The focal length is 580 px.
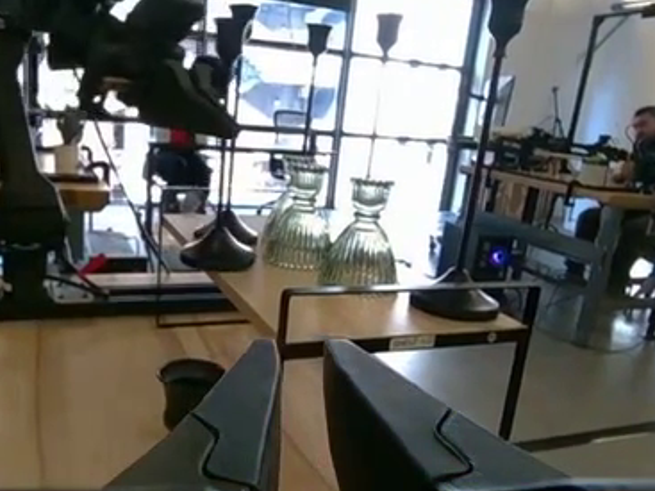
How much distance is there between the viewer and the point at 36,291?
2.291 ft

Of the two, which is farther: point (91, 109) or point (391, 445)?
point (91, 109)

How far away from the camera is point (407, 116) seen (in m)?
4.739

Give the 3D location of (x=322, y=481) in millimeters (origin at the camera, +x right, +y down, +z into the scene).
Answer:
(-5, 190, 463)

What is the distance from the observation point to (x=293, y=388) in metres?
0.614

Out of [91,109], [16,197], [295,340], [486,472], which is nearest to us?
[486,472]

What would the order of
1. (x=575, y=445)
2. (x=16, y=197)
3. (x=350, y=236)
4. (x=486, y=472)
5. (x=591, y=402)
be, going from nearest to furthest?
(x=486, y=472), (x=350, y=236), (x=16, y=197), (x=575, y=445), (x=591, y=402)

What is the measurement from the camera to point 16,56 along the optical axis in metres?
0.650

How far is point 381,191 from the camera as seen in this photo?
0.488m

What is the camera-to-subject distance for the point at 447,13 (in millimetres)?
4558

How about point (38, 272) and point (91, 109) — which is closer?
point (91, 109)

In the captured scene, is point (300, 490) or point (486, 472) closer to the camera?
point (486, 472)

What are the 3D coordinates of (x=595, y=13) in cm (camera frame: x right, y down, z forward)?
(183.0, -159.8, 431.0)

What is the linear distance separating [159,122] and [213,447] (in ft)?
1.497

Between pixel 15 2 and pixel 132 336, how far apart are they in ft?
1.281

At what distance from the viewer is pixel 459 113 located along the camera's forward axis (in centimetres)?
470.3

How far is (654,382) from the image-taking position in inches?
117.12

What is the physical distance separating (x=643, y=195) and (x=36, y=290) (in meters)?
3.304

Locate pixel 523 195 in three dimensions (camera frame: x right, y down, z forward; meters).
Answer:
(1.281, -0.325, 4.038)

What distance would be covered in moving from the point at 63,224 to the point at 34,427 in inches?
11.73

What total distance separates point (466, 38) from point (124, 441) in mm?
4613

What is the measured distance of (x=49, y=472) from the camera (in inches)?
16.49

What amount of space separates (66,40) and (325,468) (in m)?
0.441
